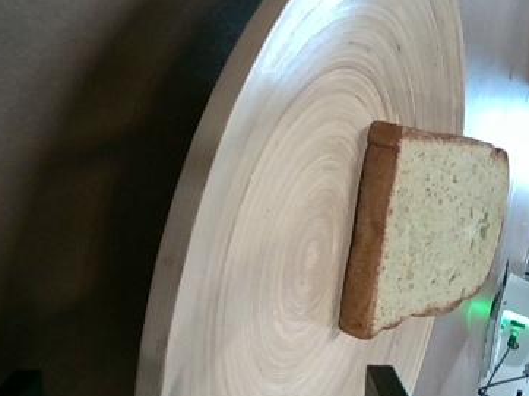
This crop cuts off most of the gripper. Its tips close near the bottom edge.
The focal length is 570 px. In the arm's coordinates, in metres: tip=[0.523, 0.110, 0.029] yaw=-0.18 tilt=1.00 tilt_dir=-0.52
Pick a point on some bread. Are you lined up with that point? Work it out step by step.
Bread: pixel (431, 205)
Spot straight below the gripper: (183, 369)
Gap right in the picture ≈ 0.197 m
Gap up in the picture ≈ -0.020 m, ignoring height (the point only appears above the landing spot because of the viewpoint)
Picture right, in the arm's axes = (cos(yaw), sin(yaw)) = (cos(-0.18), sin(-0.18)) = (0.984, -0.179)
Picture up, in the arm's axes = (-sin(yaw), cos(yaw)) = (0.179, 0.984)
Move = gap right · picture right + gap up · picture up = 0.197 · (0.984, -0.179) + (-0.020) · (0.179, 0.984) = (0.190, -0.055) m
Goal = tip + move = (0.523, 0.110) + (0.190, -0.055) = (0.713, 0.055) m
Length of the move = √(0.190² + (-0.055)²) = 0.198 m
Lined up (within 0.02 m)? 0.198 ≥ 0.02, so no
